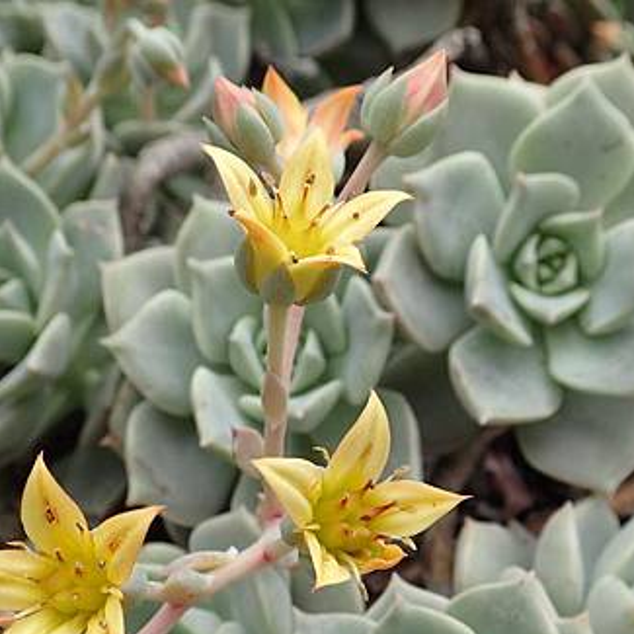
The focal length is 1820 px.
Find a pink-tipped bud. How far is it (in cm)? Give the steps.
Position in the image: (406, 106)
Edges: (379, 143), (445, 53)
Size in pixels = sqrt((445 - 379)**2 + (143 - 53)**2) = 112 px
Real size ~ 1.1 cm
Depth = focal length * real size / size in pixels = 1820 * 1.1 / 112 = 17.9 cm
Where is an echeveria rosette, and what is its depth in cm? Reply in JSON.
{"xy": [568, 266], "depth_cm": 21.1}
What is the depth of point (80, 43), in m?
0.246
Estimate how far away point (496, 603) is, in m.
0.186
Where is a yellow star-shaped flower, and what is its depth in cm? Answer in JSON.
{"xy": [55, 582], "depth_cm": 16.0}
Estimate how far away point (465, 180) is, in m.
0.208
